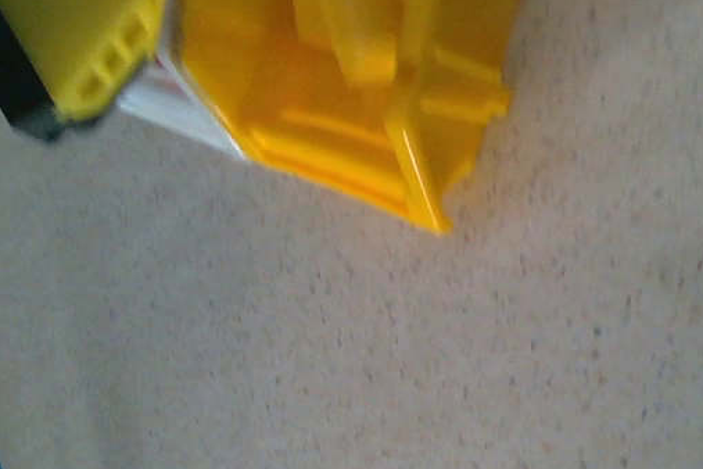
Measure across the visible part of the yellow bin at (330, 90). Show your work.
Physical span ≈ 12.9 cm
Edge pixels: (208, 102), (508, 102)
Span in the image = 508 − 208 = 300 px
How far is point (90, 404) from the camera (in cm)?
49.8
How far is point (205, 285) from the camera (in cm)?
36.7
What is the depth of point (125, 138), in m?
0.387
